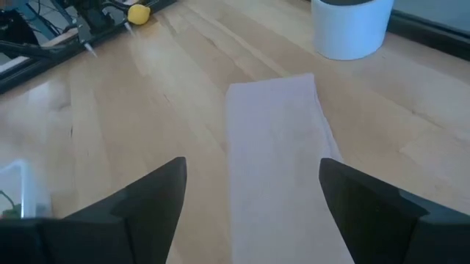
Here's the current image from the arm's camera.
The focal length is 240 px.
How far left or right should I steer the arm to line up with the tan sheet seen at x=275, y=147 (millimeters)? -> 31mm right.
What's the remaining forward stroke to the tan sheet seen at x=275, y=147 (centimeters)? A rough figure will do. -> Roughly 14cm.
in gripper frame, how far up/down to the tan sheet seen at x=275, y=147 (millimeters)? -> 51mm down.
